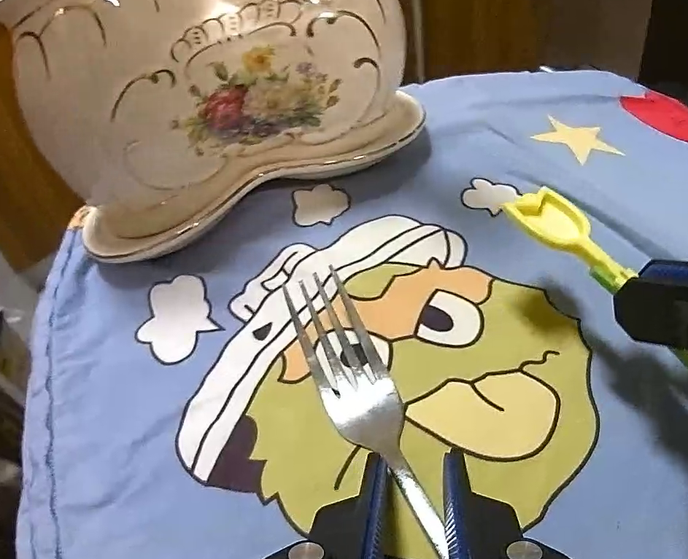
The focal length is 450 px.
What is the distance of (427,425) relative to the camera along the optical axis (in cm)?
13.0

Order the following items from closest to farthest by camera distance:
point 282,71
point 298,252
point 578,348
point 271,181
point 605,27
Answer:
point 578,348, point 282,71, point 298,252, point 271,181, point 605,27

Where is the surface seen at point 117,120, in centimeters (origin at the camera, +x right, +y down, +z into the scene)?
(-8.5, -6.2, 14.5)

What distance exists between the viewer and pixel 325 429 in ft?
0.446

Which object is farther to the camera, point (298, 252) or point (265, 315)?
point (298, 252)

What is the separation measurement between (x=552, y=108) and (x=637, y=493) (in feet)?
0.793

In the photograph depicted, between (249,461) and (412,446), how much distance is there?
5.2cm

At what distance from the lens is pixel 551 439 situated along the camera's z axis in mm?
118

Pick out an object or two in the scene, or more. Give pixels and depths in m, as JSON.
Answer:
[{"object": "metal fork", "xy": [345, 353], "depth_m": 0.155}]

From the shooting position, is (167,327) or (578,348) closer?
(578,348)

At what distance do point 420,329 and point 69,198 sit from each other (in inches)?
44.86

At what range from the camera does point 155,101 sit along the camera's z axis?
0.489ft

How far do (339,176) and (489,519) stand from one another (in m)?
0.183

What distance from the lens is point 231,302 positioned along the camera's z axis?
7.17 inches

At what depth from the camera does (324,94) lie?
0.178m

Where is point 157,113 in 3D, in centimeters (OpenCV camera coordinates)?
(-7.2, -6.5, 15.3)

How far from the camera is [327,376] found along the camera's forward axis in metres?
0.149

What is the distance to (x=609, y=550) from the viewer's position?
0.090 m
